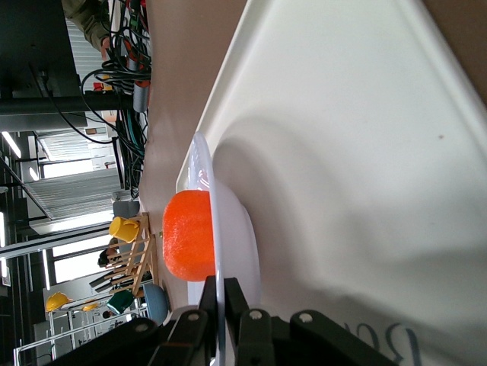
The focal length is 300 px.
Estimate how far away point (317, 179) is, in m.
0.16
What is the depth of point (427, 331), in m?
0.11
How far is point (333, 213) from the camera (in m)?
0.15
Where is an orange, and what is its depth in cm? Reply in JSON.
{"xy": [188, 252], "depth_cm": 20.4}
